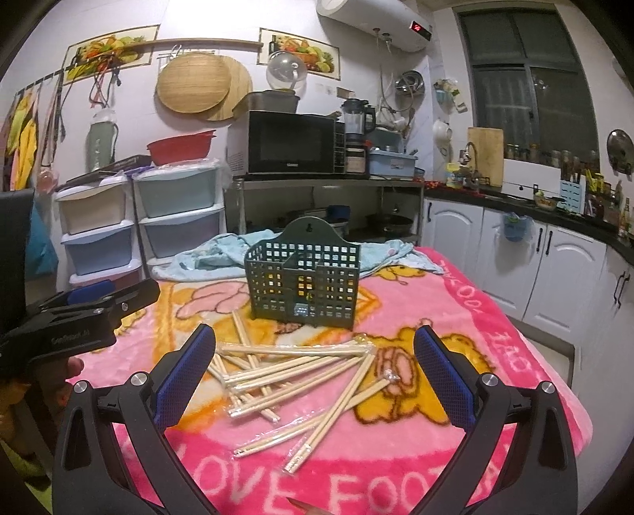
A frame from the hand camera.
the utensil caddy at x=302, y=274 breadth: 17 cm
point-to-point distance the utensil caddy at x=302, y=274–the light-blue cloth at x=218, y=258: 33 cm
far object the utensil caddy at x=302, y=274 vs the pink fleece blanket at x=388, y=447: the utensil caddy
